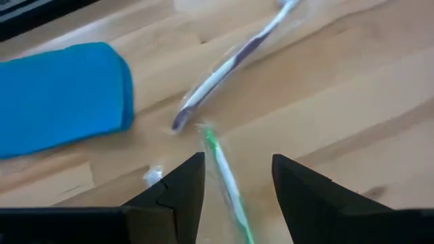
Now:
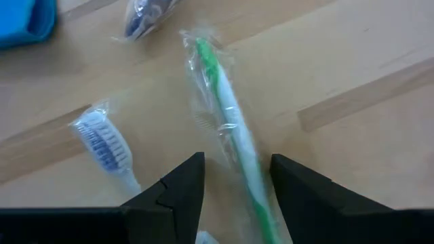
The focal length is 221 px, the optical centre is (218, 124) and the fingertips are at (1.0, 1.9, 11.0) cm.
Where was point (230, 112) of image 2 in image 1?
[223, 171]
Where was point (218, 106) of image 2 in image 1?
[215, 167]
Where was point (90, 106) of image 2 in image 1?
[149, 167]
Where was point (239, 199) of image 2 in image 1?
[228, 221]
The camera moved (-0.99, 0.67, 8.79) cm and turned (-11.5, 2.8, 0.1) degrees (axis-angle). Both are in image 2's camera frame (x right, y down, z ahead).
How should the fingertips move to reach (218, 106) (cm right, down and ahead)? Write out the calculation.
Match in image 1: (215, 167)
Lens distortion: small, but the point shifts too little to triangulate reliably
Estimated depth ≈ 10.7 cm
Right of the camera = (x - centre x) × depth / focal length = (218 - 218) × 10.7 / 221 = 0.0 cm
Down from the camera = (y - centre y) × depth / focal length = (106 - 124) × 10.7 / 221 = -0.9 cm
Offset = (right, down, depth) - fingertips = (0.0, -0.9, 10.7) - (1.0, 1.9, 11.0) = (-1.0, -2.8, -0.3) cm
Between the fingers? no
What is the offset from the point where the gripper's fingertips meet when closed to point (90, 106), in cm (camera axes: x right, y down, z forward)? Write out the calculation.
Match in image 1: (149, 167)
Lens distortion: small
Corrected for the turn = (149, 167) rotated by (11.5, -2.8, -0.1) degrees = (138, 123)
Shift in x = 138 - 90 = 48 px
Pixels from centre = 138 - 218 = -80 px
Depth = (focal length × move right - pixels from centre × move ahead) / shift = (221 × (-0.99) - (-80) × 8.79) / 48 = (-218.79 - (-703.2)) / 48 = 484.41 / 48 = 10.1 cm
Right of the camera = (x - centre x) × depth / focal length = (90 - 218) × 10.1 / 221 = -5.8 cm
Down from the camera = (y - centre y) × depth / focal length = (106 - 124) × 10.1 / 221 = -0.8 cm
Offset = (right, down, depth) - fingertips = (-5.8, -0.8, 10.1) - (1.0, 1.9, 11.0) = (-6.8, -2.7, -0.9) cm
Between the fingers? no
